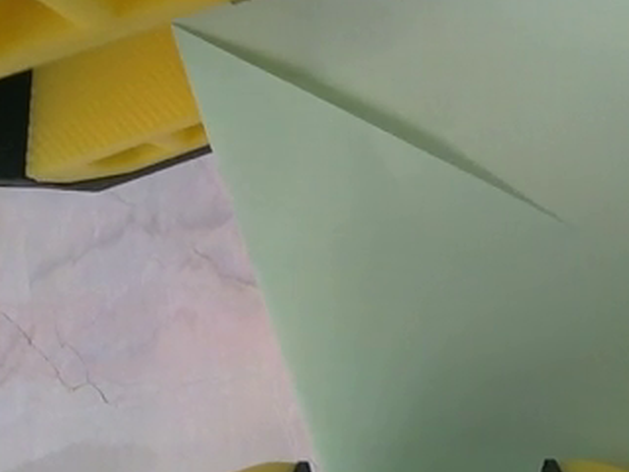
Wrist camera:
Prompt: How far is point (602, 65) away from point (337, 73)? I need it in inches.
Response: It's about 1.4 in.

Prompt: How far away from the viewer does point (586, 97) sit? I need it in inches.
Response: It's roughly 3.8 in from the lens.

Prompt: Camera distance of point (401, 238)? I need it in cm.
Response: Depth: 10.6 cm.

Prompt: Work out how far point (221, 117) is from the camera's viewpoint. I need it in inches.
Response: About 4.3 in.

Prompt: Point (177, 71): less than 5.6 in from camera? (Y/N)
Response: Y

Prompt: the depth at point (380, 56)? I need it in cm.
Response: Around 10.5 cm.

